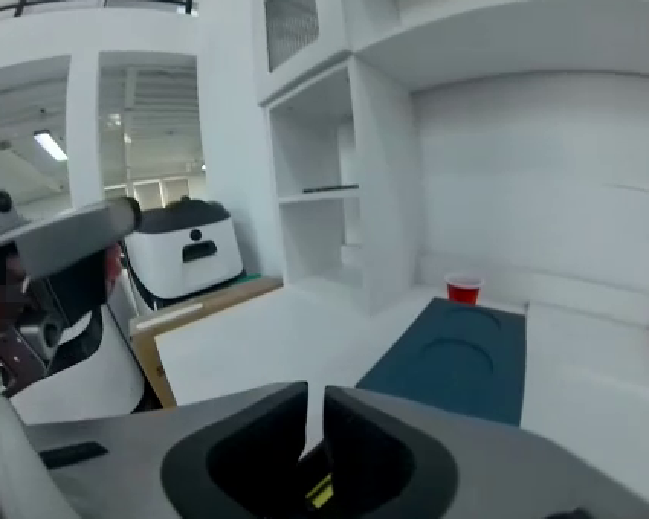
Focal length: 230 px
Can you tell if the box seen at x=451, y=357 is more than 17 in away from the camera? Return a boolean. false
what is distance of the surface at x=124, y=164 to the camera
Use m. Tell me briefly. The depth of the surface at x=124, y=164 is 3.386 m.
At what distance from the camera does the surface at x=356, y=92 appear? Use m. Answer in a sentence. The camera is separated from the surface at x=356, y=92 by 0.343 m.
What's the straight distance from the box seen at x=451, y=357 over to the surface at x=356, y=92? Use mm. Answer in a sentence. Taking depth into account, the box seen at x=451, y=357 and the surface at x=356, y=92 are 420 mm apart.
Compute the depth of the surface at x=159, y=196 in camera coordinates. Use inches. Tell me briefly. The surface at x=159, y=196 is at a depth of 200.0 in.
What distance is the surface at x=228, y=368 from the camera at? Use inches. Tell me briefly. The surface at x=228, y=368 sits 13.6 in from the camera.
